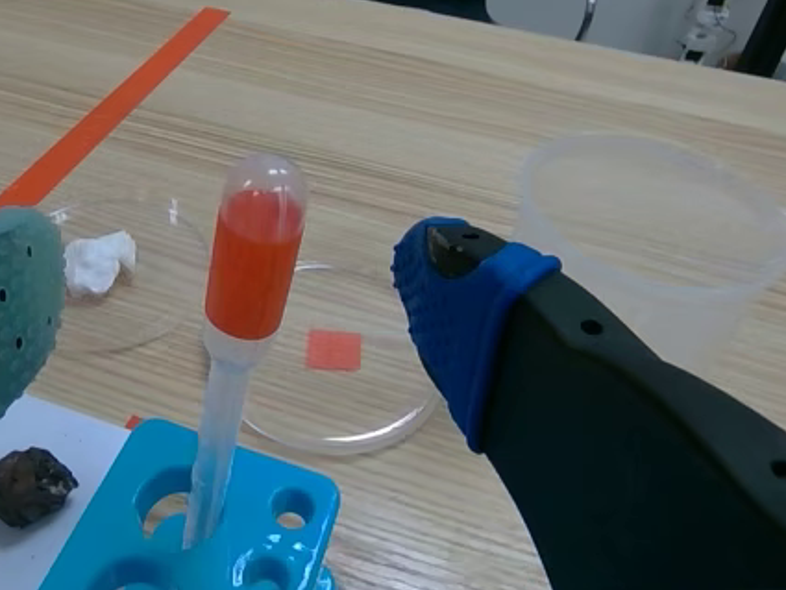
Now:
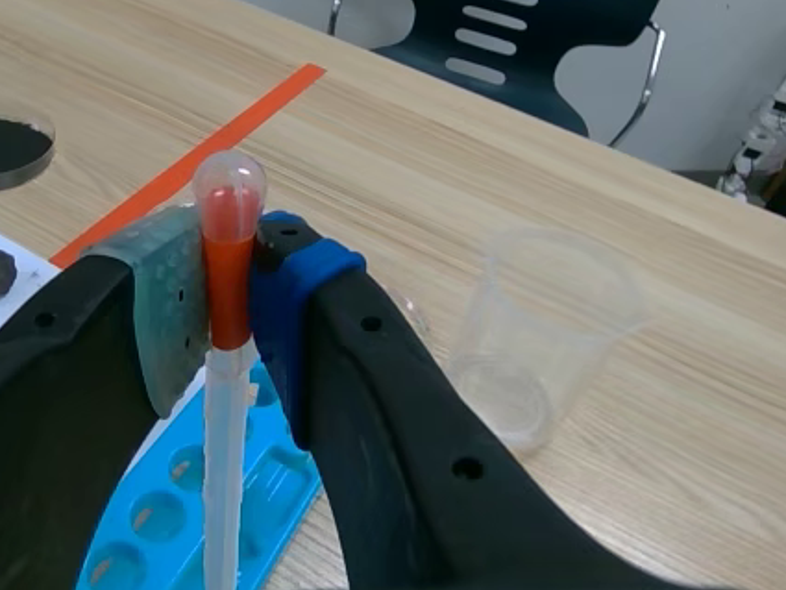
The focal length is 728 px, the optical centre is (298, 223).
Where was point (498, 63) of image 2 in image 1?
[423, 0]
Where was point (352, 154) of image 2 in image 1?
[282, 105]
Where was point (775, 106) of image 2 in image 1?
[709, 1]
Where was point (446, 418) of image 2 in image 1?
on the gripper
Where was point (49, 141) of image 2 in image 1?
out of view
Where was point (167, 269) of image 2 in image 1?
on the gripper
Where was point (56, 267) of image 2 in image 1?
out of view
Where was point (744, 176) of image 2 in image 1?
hidden
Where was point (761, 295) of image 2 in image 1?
out of view
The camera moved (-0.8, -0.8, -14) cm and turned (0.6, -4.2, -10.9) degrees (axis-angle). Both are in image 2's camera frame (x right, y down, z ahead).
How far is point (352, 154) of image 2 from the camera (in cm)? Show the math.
In image 1: (282, 105)
Lens distortion: small
With the camera's turn undone = (282, 105) rotated by (-0.6, 4.2, 10.9) degrees = (357, 117)
Disparity in y = 117 - 154 = -37 px
Pixels from centre = 117 - 223 = -106 px
Depth = (focal length * move down - pixels from centre * move ahead) / disparity = (728 * (-0.8) - (-106) * (-14)) / (-37) = (-582.4 - 1484) / (-37) = -2066.4 / (-37) = 55.8 cm
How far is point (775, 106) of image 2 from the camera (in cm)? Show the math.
In image 1: (709, 1)
Lens distortion: too large to triangulate
Depth by eye ~ 164.4 cm
